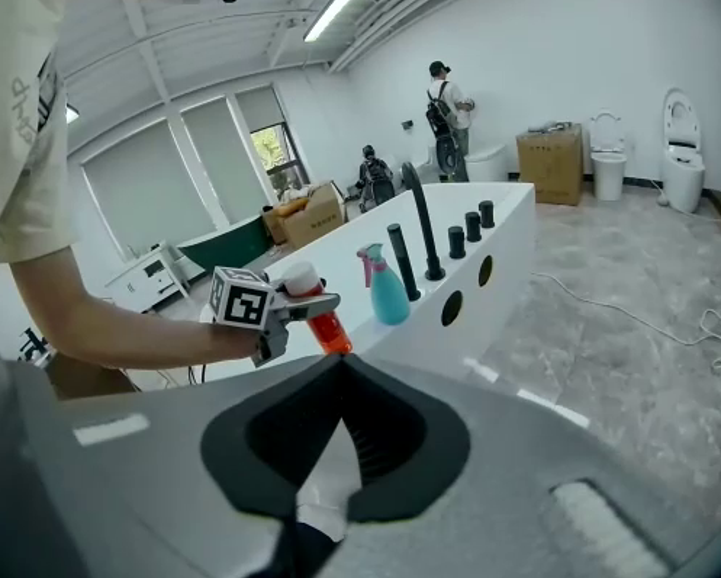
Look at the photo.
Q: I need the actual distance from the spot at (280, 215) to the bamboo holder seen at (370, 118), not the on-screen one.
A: I can't spot any bamboo holder.
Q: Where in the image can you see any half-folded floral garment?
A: I don't see any half-folded floral garment in this image.
Q: The spot at (390, 288) is how far from the bottle seen at (324, 324)?
A: roughly 0.14 m
